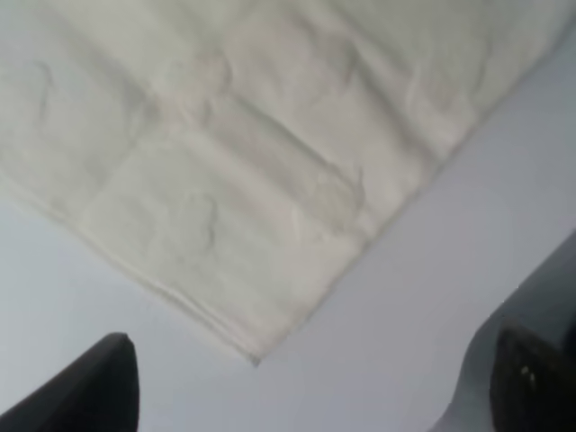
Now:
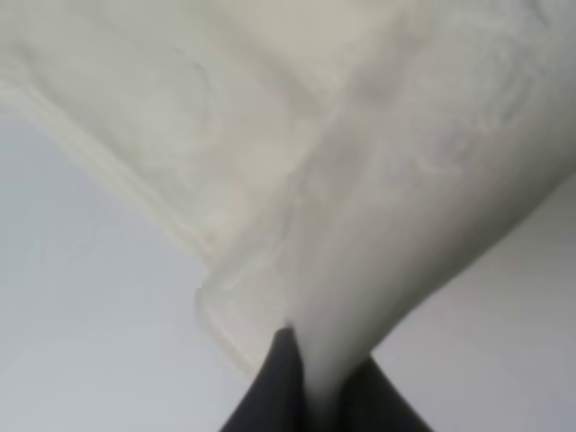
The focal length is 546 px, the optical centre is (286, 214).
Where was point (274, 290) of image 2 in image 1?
[124, 245]
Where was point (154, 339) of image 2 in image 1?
[13, 282]
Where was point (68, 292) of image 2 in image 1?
out of view
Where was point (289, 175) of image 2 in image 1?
[143, 157]
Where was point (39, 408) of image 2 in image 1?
out of view
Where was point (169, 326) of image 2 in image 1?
[28, 272]
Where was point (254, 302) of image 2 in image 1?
[106, 255]
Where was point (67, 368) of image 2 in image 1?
out of view
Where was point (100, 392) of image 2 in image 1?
out of view
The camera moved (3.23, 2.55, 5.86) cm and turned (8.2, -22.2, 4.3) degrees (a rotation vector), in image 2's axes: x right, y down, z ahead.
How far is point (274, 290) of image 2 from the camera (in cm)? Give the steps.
Same point in image 1: (124, 245)
Lens distortion: small
Corrected for the turn = (124, 245) rotated by (-8.2, 22.2, -4.3) degrees = (345, 327)
Parallax in x = 345 - 274 = 71 px
Pixels from centre = 345 - 286 = 59 px
Depth = (focal length * move right - pixels from centre * move ahead) / parallax = (546 * 3.23 - 59 * 5.86) / 71 = (1763.58 - 345.74) / 71 = 1417.84 / 71 = 20.0 cm
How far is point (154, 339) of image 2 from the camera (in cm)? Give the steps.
Same point in image 1: (13, 282)
Lens distortion: small
Corrected for the turn = (13, 282) rotated by (-8.2, 22.2, -4.3) degrees = (248, 364)
Parallax in x = 248 - 154 = 94 px
Pixels from centre = 248 - 286 = -38 px
Depth = (focal length * move right - pixels from centre * move ahead) / parallax = (546 * 3.23 - (-38) * 5.86) / 94 = (1763.58 - (-222.68)) / 94 = 1986.26 / 94 = 21.1 cm
